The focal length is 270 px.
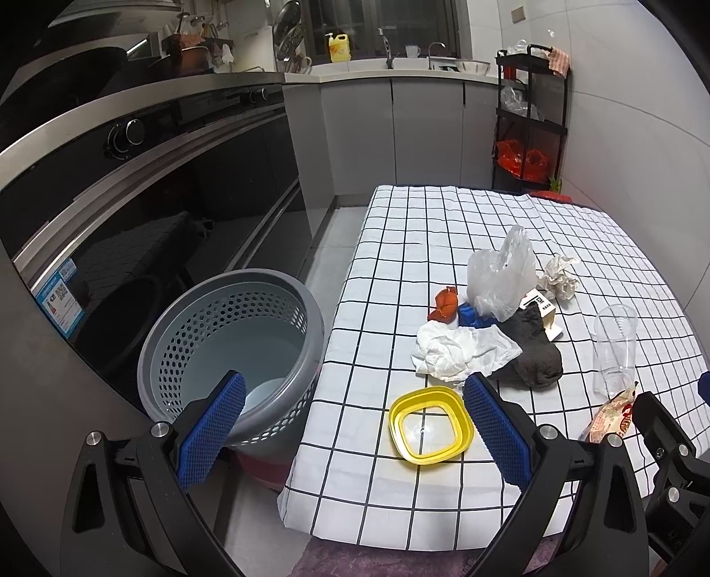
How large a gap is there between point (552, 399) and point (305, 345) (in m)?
0.275

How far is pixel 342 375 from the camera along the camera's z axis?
276 millimetres

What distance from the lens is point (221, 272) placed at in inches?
20.49

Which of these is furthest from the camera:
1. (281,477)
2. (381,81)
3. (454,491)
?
(381,81)

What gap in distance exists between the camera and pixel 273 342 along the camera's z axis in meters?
0.468

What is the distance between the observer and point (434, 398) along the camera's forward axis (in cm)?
24.1

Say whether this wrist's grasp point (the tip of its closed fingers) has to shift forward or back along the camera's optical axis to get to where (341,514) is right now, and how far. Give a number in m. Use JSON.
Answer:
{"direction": "forward", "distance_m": 0.041}

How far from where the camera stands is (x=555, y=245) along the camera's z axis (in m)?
0.401

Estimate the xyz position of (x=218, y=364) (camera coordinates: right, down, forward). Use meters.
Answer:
(-0.248, 0.121, 0.437)

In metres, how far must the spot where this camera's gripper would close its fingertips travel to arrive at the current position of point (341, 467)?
0.136

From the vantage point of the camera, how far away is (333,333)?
1.047ft

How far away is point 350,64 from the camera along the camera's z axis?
131.8 cm

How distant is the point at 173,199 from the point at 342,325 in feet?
1.153

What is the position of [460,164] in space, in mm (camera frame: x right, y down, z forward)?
(554, -701, 1234)

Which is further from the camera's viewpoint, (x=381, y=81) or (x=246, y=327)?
(x=381, y=81)

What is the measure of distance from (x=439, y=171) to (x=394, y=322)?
4.123ft

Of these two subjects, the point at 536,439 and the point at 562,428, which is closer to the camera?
the point at 536,439

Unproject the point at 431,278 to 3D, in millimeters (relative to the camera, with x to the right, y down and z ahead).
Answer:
(108, -26, 373)

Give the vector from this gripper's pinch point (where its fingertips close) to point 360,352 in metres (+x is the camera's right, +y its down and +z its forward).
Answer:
(0.006, 0.026, 0.165)

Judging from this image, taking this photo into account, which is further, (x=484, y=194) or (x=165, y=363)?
(x=484, y=194)

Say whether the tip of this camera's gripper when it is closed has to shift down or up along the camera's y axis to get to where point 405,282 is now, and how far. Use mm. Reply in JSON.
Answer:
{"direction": "up", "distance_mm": 54}

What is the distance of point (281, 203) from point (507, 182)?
102.4 cm

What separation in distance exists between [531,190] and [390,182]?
29.60 inches

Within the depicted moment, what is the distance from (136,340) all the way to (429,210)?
0.577 metres

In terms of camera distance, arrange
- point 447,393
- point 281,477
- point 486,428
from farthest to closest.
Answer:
point 281,477
point 447,393
point 486,428

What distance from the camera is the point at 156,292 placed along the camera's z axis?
344 mm

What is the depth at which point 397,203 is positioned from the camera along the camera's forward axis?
0.554 meters
